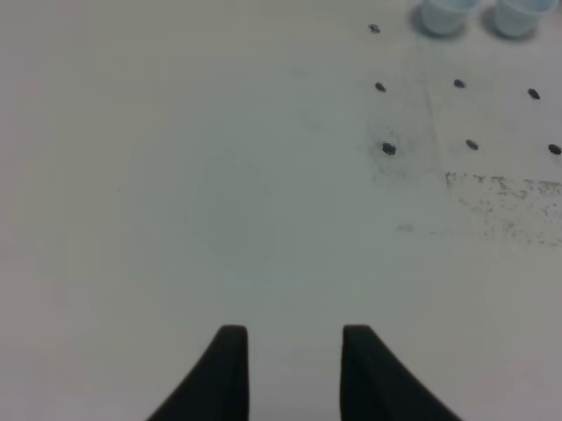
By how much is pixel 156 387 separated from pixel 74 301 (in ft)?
0.266

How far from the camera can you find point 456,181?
0.446 metres

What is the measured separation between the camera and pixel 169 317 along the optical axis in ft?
1.170

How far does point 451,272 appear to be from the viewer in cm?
40.0

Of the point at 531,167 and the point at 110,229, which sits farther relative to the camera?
the point at 531,167

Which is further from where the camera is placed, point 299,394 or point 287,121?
point 287,121

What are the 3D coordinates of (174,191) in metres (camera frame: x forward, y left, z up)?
(0.409, 0.086, 0.017)

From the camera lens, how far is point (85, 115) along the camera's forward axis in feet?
1.432

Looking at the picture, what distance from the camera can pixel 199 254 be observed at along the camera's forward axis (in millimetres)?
383

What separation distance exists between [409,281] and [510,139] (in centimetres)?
18.0

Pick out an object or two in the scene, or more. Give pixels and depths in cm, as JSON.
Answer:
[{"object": "teacups", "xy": [443, 13], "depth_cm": 50.1}]

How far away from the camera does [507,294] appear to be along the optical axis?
0.396m

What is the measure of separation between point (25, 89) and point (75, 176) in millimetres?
100

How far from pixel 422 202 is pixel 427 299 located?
0.278ft

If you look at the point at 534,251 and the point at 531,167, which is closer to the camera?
the point at 534,251

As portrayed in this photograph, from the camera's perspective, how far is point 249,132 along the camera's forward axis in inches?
17.61

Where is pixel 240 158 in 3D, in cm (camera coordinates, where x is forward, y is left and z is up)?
(43.3, 3.7, 4.5)

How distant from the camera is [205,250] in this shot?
1.265 feet
